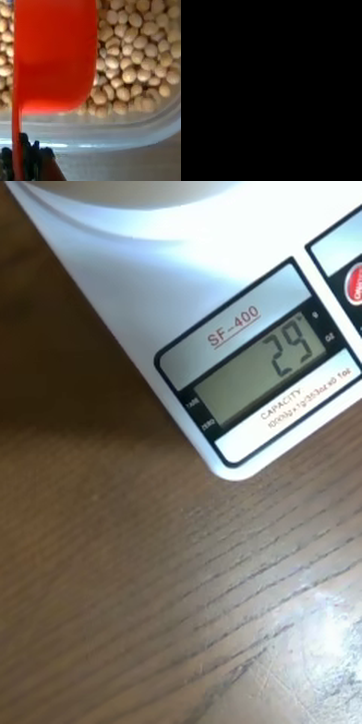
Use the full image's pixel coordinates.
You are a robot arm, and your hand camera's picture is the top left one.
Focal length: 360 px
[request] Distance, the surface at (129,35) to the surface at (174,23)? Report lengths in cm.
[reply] 2.0
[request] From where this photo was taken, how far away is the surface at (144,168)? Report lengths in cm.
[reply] 23.4
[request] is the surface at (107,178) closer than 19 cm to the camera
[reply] No.
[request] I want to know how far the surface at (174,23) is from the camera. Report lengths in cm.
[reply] 16.7
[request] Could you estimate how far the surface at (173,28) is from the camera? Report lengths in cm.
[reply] 16.7
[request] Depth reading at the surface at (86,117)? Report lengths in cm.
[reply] 17.2
